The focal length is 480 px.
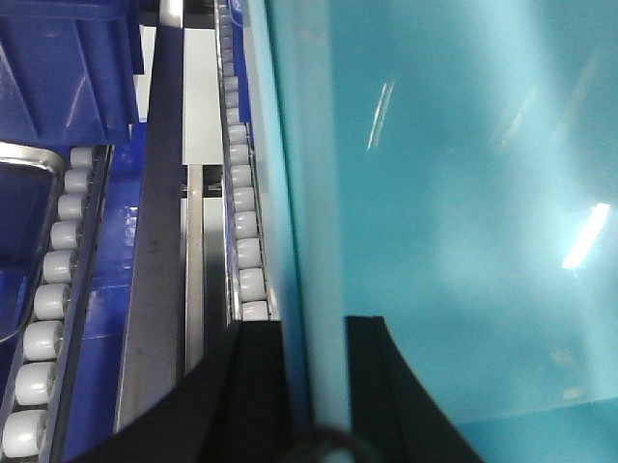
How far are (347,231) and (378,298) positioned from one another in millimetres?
34

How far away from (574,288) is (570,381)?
0.040 metres

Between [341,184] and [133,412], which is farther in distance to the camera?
[133,412]

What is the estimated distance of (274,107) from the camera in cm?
10.5

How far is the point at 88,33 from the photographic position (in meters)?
0.441

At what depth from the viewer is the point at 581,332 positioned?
0.201 m

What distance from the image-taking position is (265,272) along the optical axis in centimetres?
45.9

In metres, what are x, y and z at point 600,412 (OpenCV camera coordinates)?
(0.126, 0.085, 0.200)

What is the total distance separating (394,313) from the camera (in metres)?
0.216

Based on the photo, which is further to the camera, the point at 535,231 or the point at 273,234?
the point at 535,231

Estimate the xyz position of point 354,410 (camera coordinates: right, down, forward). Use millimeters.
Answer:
(9, 33, 78)

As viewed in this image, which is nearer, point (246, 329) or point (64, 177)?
point (246, 329)

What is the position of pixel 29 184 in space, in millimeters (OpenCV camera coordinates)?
(-290, -26, 518)

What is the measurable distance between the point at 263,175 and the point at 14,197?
50.1cm

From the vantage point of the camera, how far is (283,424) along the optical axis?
7.9 cm

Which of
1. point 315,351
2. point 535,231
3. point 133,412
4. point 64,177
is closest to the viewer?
point 315,351

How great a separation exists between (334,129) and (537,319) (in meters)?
0.120

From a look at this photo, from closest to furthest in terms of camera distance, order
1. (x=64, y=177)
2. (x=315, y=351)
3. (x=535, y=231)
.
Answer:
(x=315, y=351)
(x=535, y=231)
(x=64, y=177)

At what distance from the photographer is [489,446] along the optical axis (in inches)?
8.02

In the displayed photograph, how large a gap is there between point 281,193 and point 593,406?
186 millimetres

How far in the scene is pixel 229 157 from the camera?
56.2cm

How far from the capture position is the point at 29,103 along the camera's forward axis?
0.477 metres

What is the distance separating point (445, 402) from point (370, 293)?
55 millimetres
